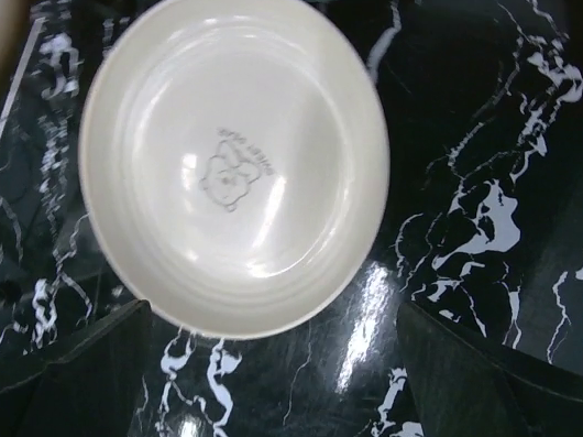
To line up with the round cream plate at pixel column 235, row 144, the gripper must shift left.
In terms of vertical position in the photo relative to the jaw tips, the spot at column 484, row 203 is further up.
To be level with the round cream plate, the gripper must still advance 14.7cm.
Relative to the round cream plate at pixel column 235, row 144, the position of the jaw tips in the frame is lower.
